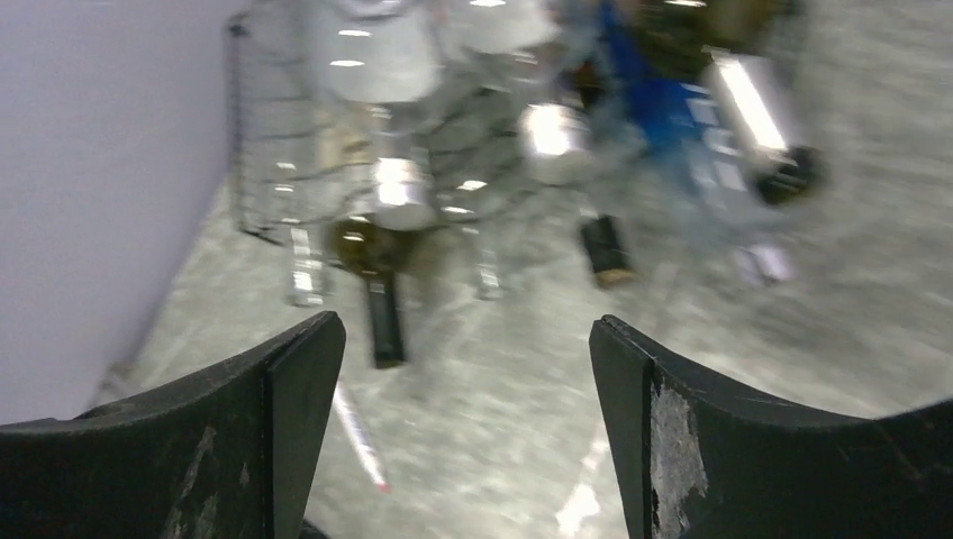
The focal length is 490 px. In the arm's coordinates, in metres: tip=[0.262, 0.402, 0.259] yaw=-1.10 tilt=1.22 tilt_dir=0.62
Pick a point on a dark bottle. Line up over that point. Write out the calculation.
Dark bottle: at (372, 247)
Going straight down, the gripper lands at: (600, 388)
Error right in the image ≈ -0.166 m
Error up in the image ≈ 0.113 m
Image right, in the arm's axes = (cos(yaw), sin(yaw)) = (cos(-1.10), sin(-1.10)) = (0.454, -0.891)
Image up, in the arm's axes = (-sin(yaw), cos(yaw)) = (0.891, 0.454)
Move = error right × image right + error up × image up = -0.166 × (0.454, -0.891) + 0.113 × (0.891, 0.454) = (0.025, 0.199) m
Target = tip + move = (0.262, 0.402) + (0.025, 0.199) = (0.287, 0.601) m
Length of the move = √(0.025² + 0.199²) = 0.201 m
Lined up before the move (within 0.02 m)? 0.201 ≥ 0.02, so no
